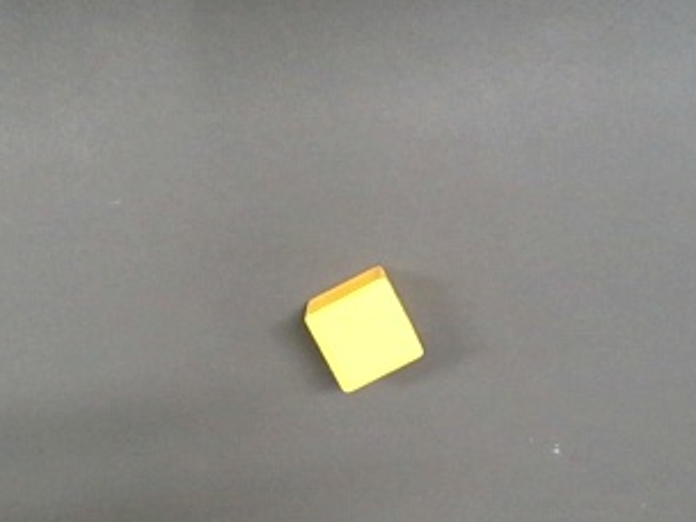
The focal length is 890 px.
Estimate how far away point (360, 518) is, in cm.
56.7
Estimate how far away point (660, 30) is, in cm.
50.6
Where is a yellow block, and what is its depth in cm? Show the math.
Location: (358, 323)
Endpoints: (322, 350), (404, 309)
Size in the image = sqrt((404 - 322)**2 + (350 - 309)**2) = 92 px
Real size ~ 5.0 cm
Distance from the camera = focal length * real size / size in the image = 890 * 5.0 / 92 = 48.4 cm
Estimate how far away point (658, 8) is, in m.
0.503
